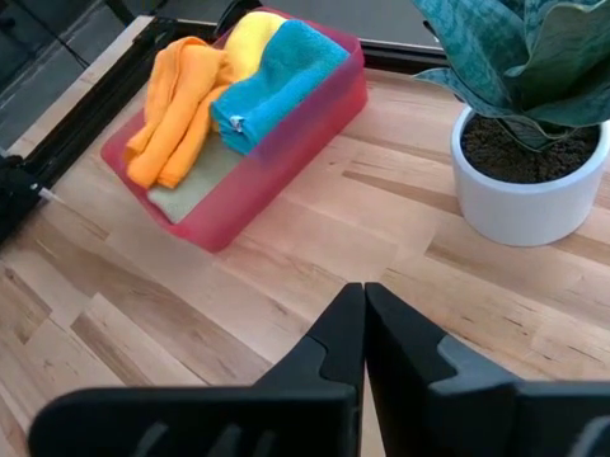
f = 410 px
Prompt: Please compute the straight-line distance between the spot at pixel x=27, y=90 and the spot at pixel x=371, y=187. In centimeters, please.
Response: 385.5

Prompt: Could you figure out which of the light green towel at x=196, y=184 and the potted plant at x=534, y=151 is farther away?
Response: light green towel

Prompt: What is the Euclidean distance between the potted plant at x=534, y=151 and the light green towel at x=196, y=184 (centimeters)?
Response: 29.9

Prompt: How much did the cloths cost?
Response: The photo can't show that.

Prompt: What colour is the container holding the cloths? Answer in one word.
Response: Red

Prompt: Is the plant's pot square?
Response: No, it's round.

